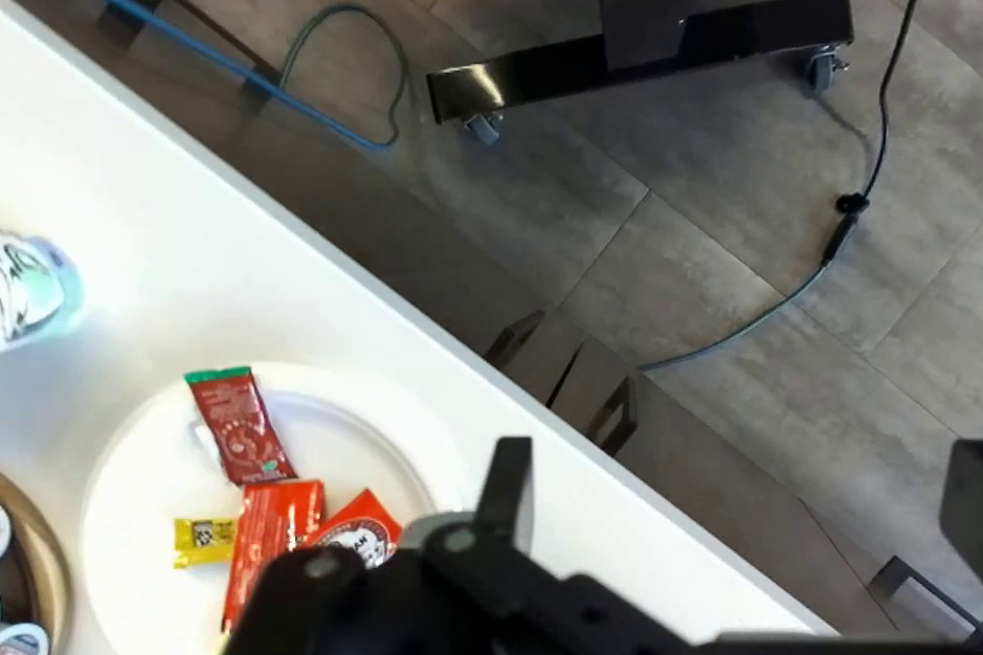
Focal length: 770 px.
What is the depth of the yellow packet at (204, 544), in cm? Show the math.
Actual size ≈ 3.4 cm
Endpoints: (175, 544), (233, 544)
Size in pixels = 233 − 175 = 58 px
Depth = focal length × actual size ÷ size in pixels = 770 × 3.4 ÷ 58 = 45.1 cm
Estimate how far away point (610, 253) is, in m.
1.27
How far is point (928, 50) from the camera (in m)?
1.20
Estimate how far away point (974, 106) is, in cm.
120.8
